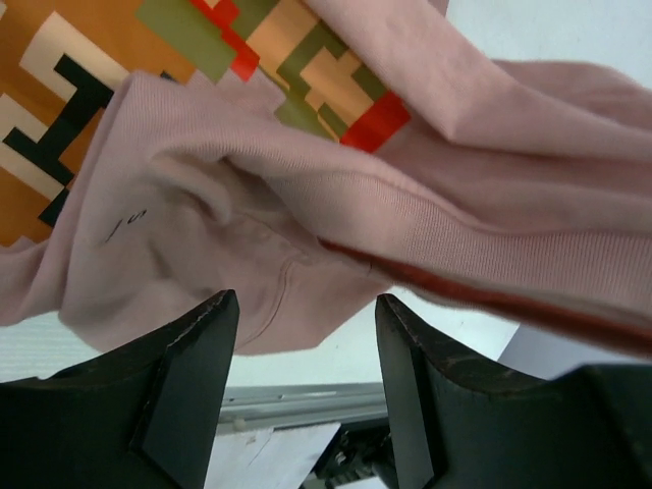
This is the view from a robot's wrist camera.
[INFO] depth reading for pixel (167, 38): 122 mm.
[INFO] pixel (100, 57) camera distance: 116 mm.
[INFO] real distance pixel (82, 473) to pixel (167, 38): 117 mm.
[INFO] range to pixel (117, 159): 114 mm.
